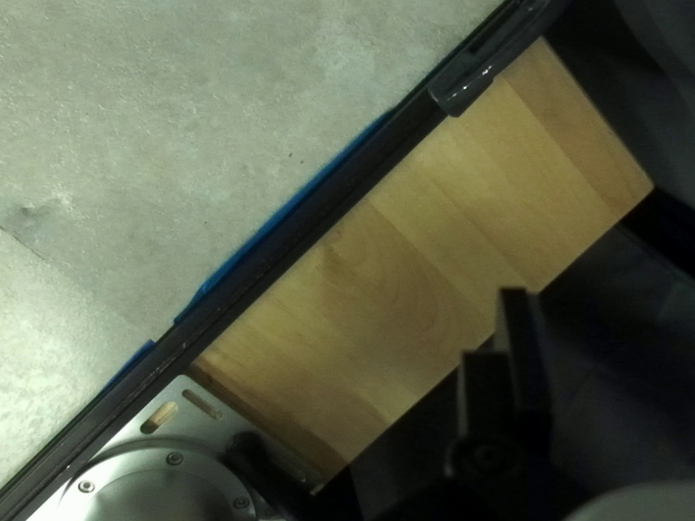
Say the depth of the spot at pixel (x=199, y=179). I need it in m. 0.455
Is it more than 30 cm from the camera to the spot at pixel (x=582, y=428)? yes
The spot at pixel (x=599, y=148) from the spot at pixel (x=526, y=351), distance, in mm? 392
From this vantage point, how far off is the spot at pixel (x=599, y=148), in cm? 48.3
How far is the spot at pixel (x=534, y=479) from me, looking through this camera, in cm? 10.0
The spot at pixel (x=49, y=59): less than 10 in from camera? no
